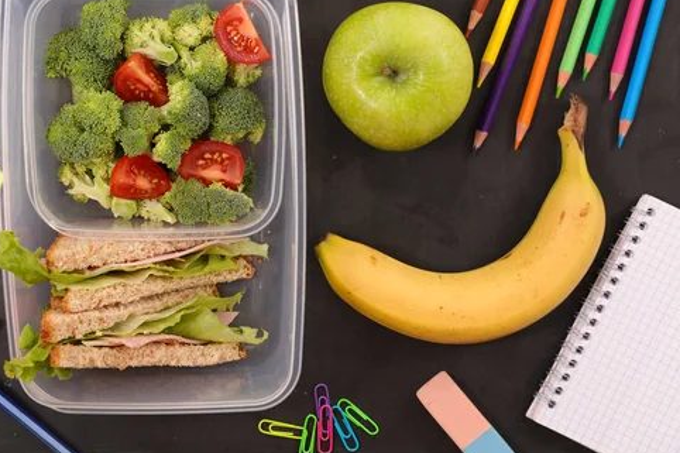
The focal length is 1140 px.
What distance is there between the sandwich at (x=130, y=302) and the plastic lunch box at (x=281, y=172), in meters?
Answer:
Approx. 0.107 meters.
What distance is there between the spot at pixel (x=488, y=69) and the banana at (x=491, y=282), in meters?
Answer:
Approx. 0.117 meters.
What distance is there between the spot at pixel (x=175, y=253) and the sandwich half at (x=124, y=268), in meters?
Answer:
Approx. 0.028 meters.
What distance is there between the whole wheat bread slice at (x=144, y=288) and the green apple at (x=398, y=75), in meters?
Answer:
Approx. 0.175 meters.
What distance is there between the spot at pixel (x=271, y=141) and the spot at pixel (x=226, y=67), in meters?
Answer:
Approx. 0.050 meters.
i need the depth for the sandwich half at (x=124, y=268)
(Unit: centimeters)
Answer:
Approx. 60.2 centimeters.
